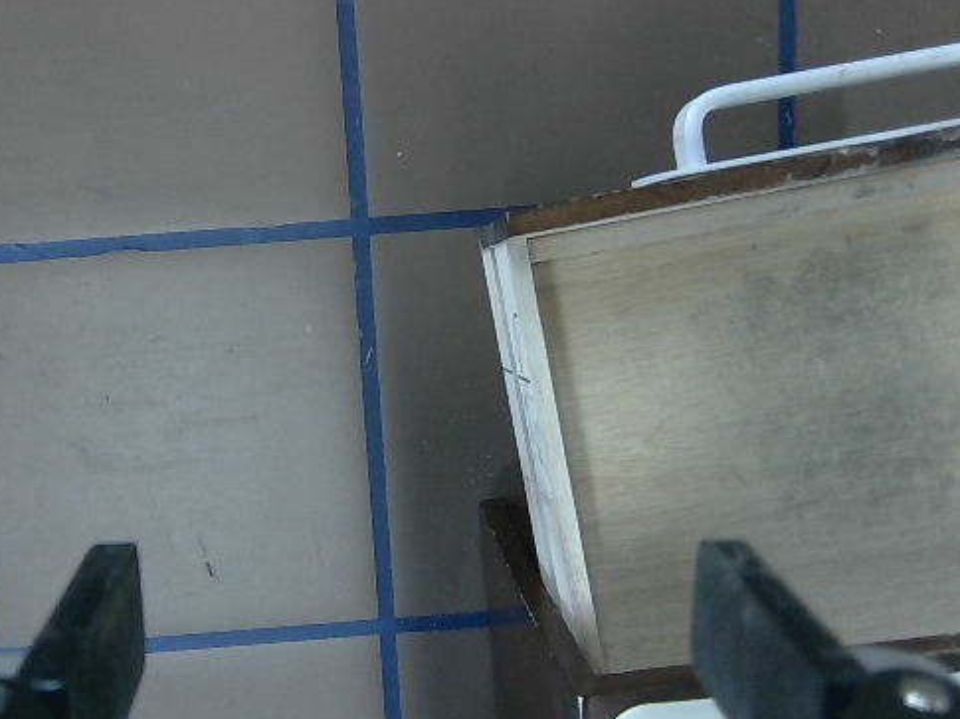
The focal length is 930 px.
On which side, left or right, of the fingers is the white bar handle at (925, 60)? The white bar handle at (925, 60) lies to the gripper's right.
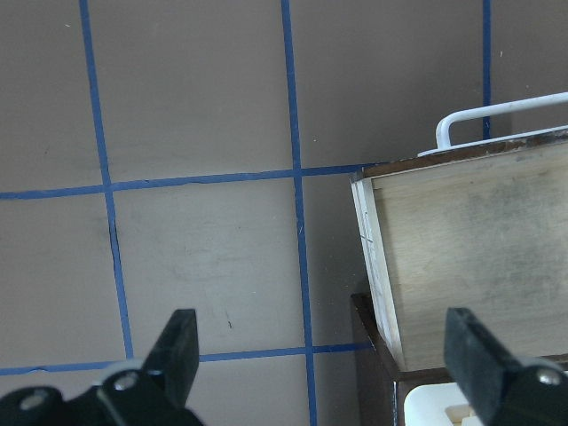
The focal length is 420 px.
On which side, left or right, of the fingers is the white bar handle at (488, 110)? The white bar handle at (488, 110) lies to the gripper's right.
